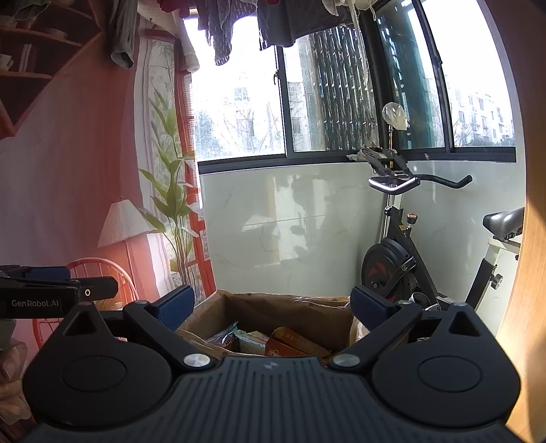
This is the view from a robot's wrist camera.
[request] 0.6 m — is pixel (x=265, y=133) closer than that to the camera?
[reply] Nope.
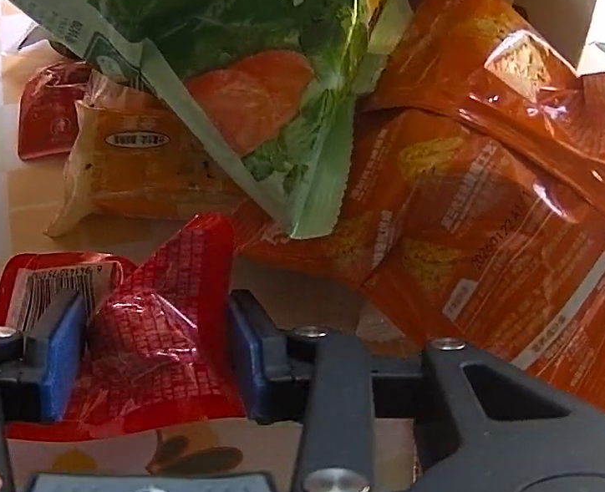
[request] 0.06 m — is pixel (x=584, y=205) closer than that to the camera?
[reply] Nope.
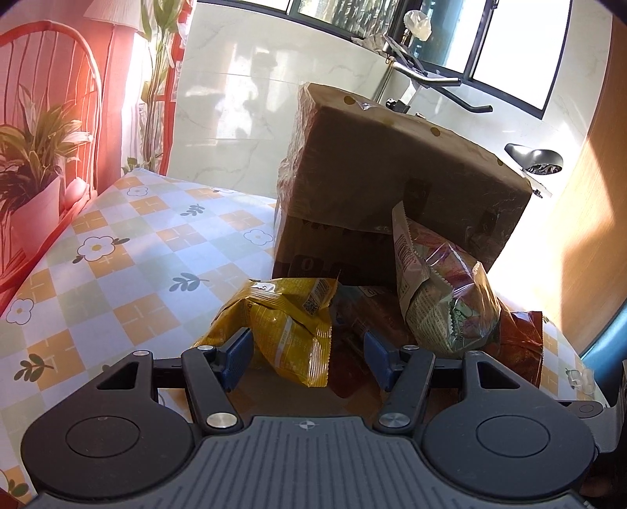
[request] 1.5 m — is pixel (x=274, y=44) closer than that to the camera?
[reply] Yep.
